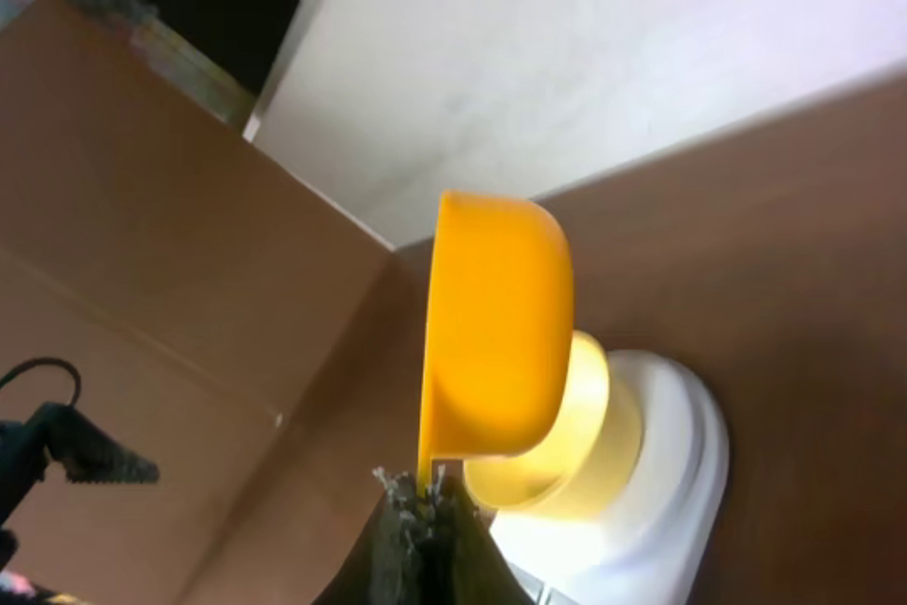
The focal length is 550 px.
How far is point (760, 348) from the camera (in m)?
0.339
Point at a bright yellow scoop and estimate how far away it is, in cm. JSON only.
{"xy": [499, 299], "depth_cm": 9.5}
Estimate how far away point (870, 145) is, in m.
0.366
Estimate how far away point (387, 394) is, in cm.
74.4
